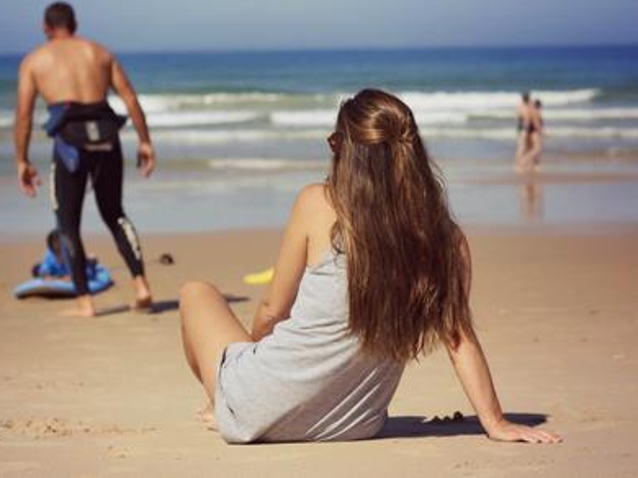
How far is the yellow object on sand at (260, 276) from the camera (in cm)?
933.6
